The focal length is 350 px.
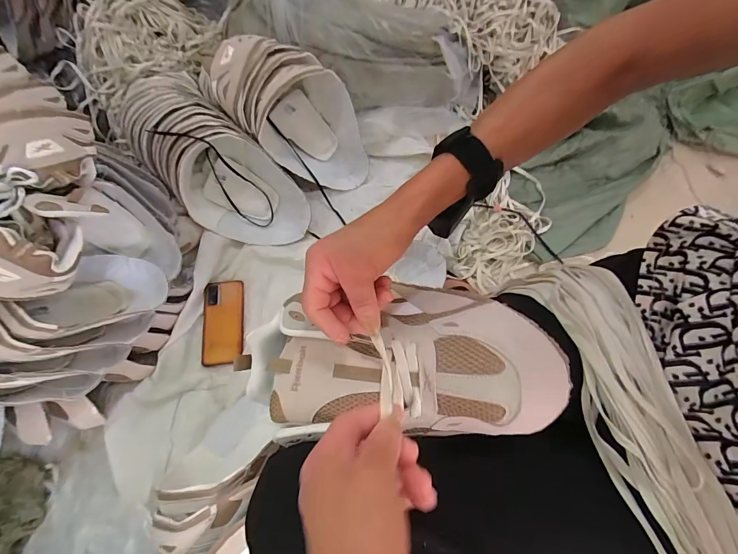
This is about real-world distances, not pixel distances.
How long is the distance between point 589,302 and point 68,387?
70.2 centimetres

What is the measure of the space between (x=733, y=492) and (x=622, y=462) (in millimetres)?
62

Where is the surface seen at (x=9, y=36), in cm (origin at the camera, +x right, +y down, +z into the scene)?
(-78.9, -52.7, 77.3)

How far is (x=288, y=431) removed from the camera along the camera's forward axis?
0.920 ft

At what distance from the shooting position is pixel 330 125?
29.85 inches

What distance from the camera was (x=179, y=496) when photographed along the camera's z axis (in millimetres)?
459

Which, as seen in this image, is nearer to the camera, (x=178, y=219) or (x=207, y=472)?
(x=207, y=472)

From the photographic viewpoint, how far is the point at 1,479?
23.39 inches

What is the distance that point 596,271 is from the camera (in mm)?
331

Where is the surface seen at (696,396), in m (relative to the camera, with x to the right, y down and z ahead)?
(0.243, 0.088, 0.261)

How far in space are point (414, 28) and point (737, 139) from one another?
722 mm

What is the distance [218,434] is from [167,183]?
1.571 ft

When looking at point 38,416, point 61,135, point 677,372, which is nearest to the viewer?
point 677,372

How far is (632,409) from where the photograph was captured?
26.7 cm

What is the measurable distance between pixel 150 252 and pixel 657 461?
2.408ft

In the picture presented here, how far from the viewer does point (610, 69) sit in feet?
0.819

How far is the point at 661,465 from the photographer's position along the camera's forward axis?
0.252 metres

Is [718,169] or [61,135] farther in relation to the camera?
[718,169]

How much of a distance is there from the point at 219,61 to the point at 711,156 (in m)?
1.036

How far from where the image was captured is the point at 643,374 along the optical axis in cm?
27.4

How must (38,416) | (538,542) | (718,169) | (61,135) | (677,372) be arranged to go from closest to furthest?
(538,542), (677,372), (61,135), (38,416), (718,169)

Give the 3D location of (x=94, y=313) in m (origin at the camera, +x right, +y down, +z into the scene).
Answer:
(-0.442, 0.059, 0.567)
